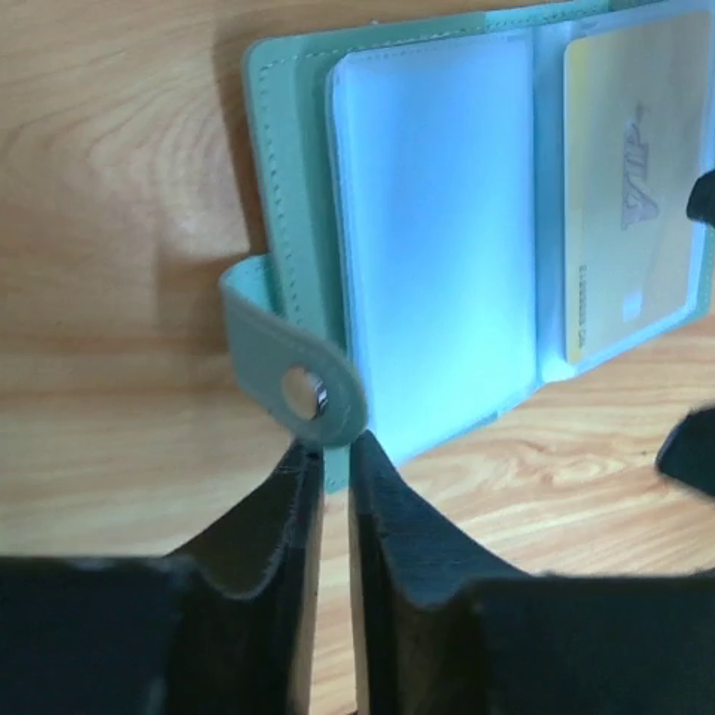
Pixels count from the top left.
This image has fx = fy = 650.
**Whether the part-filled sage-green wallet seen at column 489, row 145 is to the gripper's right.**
Yep

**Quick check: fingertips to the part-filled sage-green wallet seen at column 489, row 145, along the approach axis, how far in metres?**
0.051 m

